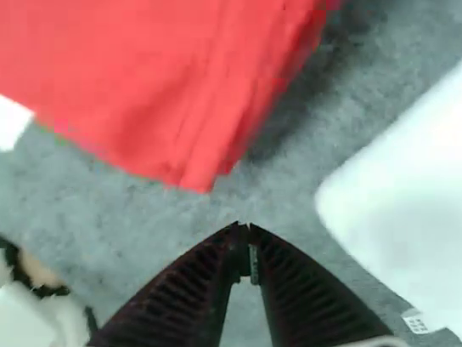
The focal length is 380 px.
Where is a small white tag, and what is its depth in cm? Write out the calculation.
Position in the image: (418, 322)
Endpoints: (402, 314), (433, 331)
Apparent size = √((433 - 402)² + (331 - 314)²) = 35 px
Real size ≈ 1.7 cm
Distance = focal length × real size / apparent size = 380 × 1.7 / 35 = 18.5 cm
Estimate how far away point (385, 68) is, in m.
0.13
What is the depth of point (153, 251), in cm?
20.1
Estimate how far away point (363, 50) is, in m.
0.13
